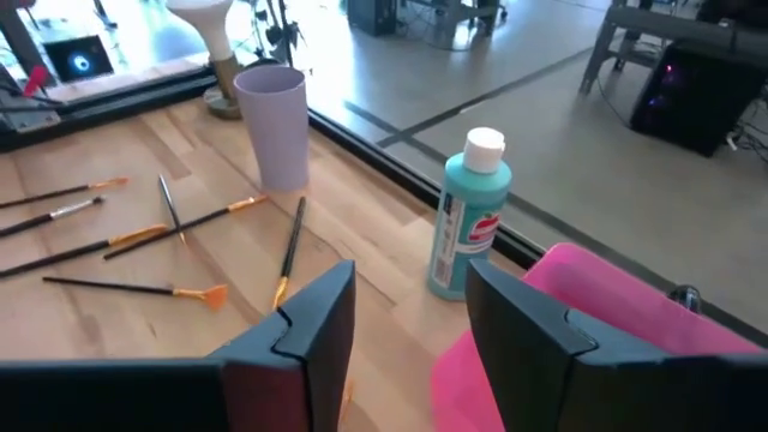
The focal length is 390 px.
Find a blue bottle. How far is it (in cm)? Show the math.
Location: (478, 174)
Edges: (438, 208), (500, 218)
Size in pixels = √((500 - 438)² + (218 - 208)²) = 63 px
Real size ≈ 4.8 cm
Depth = focal length · real size / size in pixels = 390 · 4.8 / 63 = 29.7 cm
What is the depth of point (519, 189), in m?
1.90
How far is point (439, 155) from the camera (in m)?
2.08
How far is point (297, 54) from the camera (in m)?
3.13
